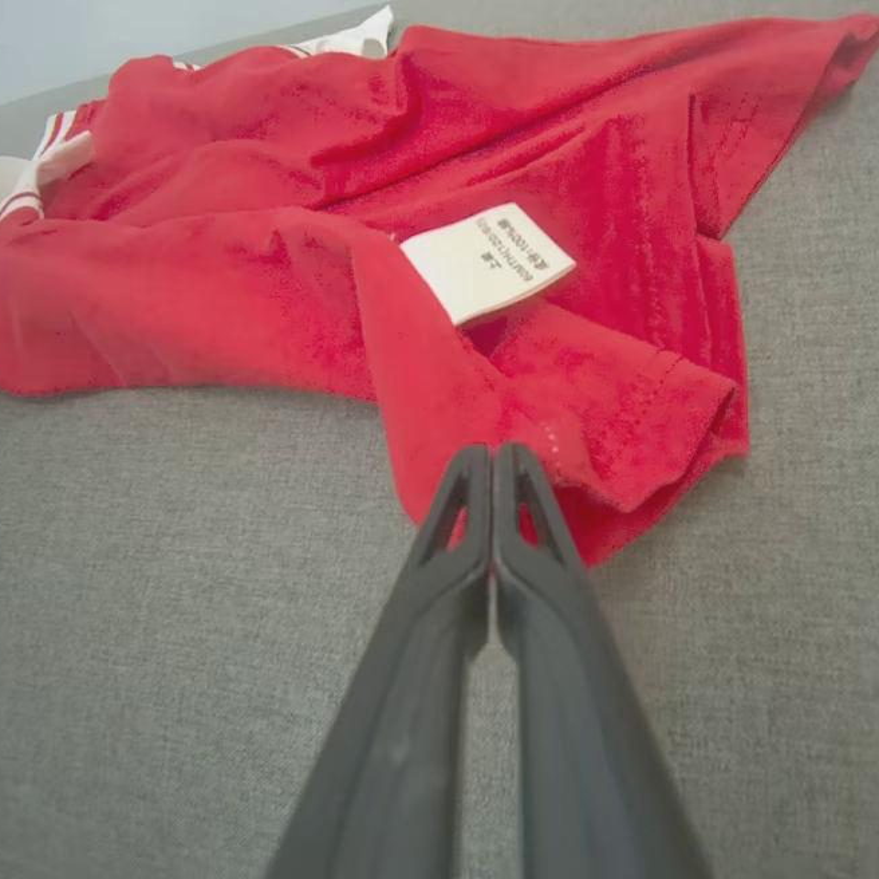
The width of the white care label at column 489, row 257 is 3.2 centimeters.
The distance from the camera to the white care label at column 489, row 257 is 15.4 centimeters.
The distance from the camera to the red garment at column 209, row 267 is 20.6 centimeters.
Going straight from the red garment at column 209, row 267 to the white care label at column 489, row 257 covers 10.6 centimeters.
